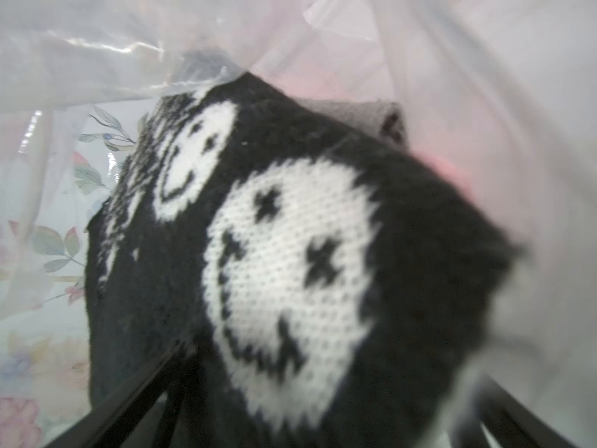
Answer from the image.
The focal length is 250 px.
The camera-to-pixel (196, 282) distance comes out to 0.10 metres.
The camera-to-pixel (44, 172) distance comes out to 0.45 metres.
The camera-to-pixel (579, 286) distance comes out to 0.09 metres.
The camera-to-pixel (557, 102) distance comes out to 0.11 metres.
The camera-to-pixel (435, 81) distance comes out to 0.16 metres.
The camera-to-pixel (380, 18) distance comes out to 0.22 metres.
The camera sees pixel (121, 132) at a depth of 0.51 metres.
